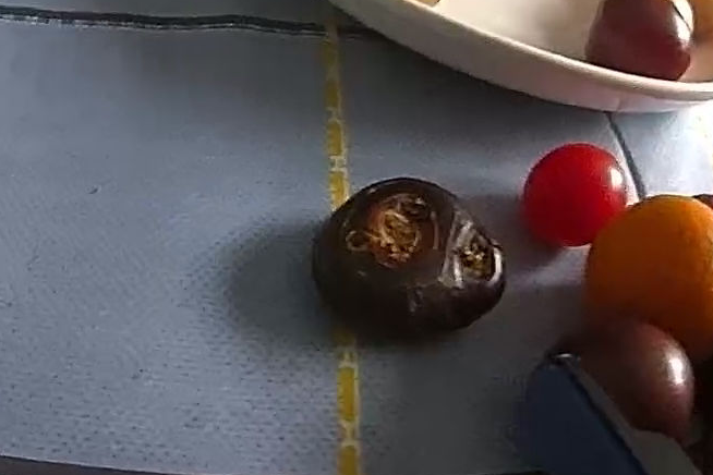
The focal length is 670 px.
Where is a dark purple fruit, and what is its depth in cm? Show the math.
Location: (403, 260)
Edge pixels: (339, 318), (471, 212)
Apparent size = √((471 − 339)² + (318 − 212)²) = 169 px
Actual size ≈ 4.3 cm
Depth = focal length × actual size ÷ apparent size = 670 × 4.3 ÷ 169 = 17.0 cm
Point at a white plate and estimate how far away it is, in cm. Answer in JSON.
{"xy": [512, 20], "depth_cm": 25.6}
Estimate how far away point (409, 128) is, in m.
0.216
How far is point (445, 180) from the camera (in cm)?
20.2
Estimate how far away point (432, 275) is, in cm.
15.4
